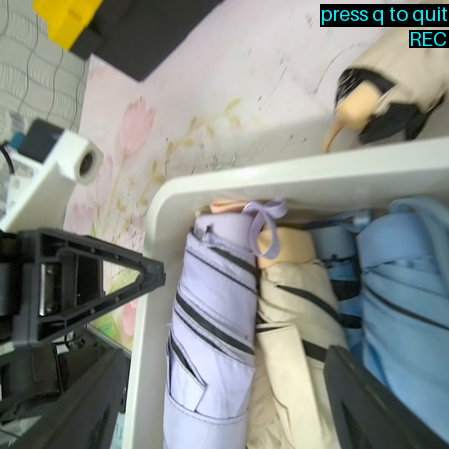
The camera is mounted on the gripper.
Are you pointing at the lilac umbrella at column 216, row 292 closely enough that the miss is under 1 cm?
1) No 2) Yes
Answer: 1) No
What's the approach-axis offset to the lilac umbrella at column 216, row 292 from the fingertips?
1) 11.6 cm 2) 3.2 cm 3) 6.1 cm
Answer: 3) 6.1 cm
